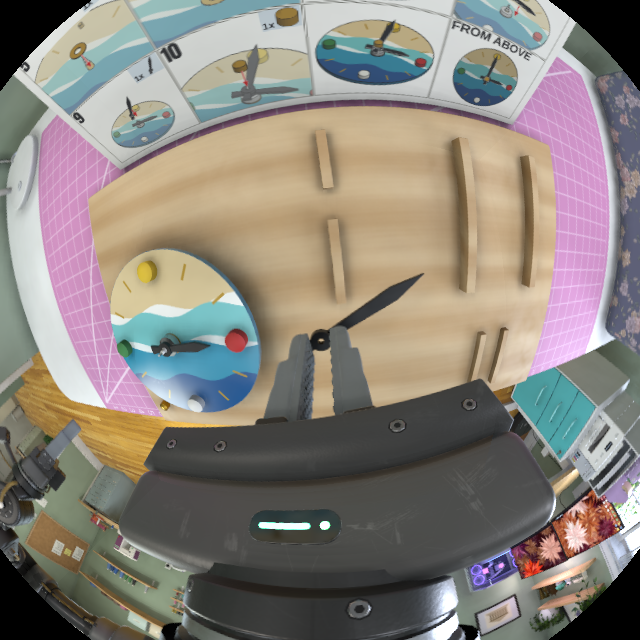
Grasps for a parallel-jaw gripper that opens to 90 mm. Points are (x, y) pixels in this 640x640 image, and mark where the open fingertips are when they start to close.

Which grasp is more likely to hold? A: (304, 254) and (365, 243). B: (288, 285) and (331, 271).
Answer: A

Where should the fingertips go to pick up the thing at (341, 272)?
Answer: [[317, 262], [355, 259]]

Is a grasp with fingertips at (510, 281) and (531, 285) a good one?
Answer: No

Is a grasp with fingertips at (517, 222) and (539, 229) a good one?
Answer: Yes

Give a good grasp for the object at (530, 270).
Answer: [[514, 218], [541, 221]]

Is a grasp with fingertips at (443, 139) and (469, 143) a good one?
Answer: No

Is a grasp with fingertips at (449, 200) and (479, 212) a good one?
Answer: Yes

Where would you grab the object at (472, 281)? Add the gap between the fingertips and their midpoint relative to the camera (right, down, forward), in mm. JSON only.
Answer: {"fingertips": [[450, 213], [480, 215]], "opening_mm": 34, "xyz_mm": [128, -93, 167]}

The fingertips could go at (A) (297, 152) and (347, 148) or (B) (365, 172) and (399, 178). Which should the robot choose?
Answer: A

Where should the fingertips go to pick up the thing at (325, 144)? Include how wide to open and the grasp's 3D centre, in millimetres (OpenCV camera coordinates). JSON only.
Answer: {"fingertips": [[304, 162], [343, 158]], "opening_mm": 31, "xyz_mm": [3, -125, 156]}

